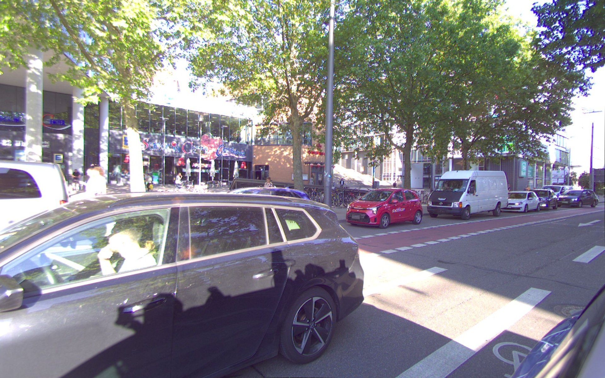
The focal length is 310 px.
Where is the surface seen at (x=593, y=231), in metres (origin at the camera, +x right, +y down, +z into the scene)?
(10.43, 1.56, 11.05)

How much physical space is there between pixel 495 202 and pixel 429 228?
8.56 metres

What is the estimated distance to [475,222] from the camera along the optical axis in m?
13.5

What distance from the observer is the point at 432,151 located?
38496mm

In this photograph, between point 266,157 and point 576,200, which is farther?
point 266,157

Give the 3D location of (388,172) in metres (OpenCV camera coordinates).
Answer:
(21.86, -3.14, 76.15)

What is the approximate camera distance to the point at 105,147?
1346 inches

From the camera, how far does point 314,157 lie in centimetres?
4563

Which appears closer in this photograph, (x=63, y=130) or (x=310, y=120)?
(x=310, y=120)

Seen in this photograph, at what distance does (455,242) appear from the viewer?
8.67 meters

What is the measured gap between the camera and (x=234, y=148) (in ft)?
147

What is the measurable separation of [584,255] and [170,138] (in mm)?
40142

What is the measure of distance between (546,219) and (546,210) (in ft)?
26.5

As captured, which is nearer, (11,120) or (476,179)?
(476,179)

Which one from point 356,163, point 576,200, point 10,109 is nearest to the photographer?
point 576,200

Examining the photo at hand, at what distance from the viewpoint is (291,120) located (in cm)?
1874

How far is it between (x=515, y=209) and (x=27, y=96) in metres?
32.4

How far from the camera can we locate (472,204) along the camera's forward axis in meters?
15.6

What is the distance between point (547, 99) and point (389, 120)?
13.5 metres

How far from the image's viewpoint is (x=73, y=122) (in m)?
26.8

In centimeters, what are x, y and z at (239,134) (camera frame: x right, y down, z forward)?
(-858, -712, 4527)

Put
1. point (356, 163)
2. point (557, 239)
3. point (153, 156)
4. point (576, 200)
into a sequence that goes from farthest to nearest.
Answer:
1. point (356, 163)
2. point (153, 156)
3. point (576, 200)
4. point (557, 239)

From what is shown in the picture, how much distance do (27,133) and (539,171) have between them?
79987 mm
